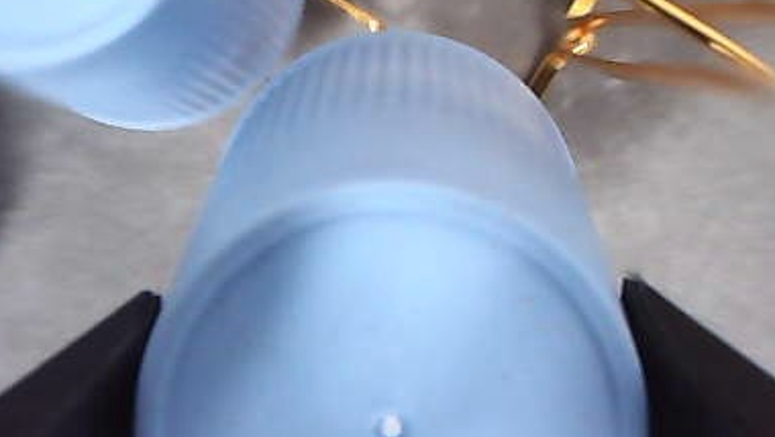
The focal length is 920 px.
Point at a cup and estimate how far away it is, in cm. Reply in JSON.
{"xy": [392, 397], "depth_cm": 9.8}
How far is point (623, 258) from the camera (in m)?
0.297
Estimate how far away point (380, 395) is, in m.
0.097
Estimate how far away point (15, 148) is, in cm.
29.5
